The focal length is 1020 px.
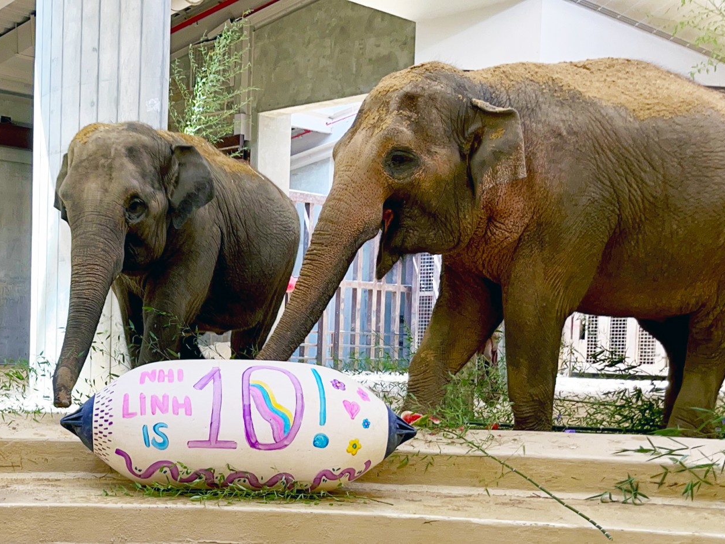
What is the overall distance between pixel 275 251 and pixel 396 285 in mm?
6565

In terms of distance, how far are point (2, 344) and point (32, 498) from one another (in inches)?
433

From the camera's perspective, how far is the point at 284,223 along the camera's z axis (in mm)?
6186

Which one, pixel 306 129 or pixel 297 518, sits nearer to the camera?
pixel 297 518

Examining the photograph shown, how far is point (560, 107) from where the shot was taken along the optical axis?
4249 mm

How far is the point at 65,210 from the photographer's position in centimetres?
479

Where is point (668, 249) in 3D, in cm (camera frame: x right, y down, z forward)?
(130, -10, 433)

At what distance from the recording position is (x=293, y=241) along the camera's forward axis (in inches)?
247

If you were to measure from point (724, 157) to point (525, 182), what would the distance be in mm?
937

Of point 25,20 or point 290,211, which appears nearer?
point 290,211

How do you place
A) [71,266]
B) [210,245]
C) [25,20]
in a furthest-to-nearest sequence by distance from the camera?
[25,20], [210,245], [71,266]

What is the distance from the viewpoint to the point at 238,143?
10.9 metres

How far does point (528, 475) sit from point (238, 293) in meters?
2.70

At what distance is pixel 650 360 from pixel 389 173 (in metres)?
7.27

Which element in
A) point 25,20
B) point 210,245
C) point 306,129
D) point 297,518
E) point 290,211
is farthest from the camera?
point 306,129

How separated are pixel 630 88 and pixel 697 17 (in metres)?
4.92

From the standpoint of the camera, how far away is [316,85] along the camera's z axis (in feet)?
38.0

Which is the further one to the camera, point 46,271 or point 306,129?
point 306,129

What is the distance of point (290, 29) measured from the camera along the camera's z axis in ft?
39.8

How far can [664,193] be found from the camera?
14.1 ft

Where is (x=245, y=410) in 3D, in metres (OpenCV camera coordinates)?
(-0.34, 0.41, 3.00)

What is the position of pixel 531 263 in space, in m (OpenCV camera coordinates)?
(0.67, -0.03, 4.07)

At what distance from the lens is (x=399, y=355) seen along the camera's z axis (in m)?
9.12
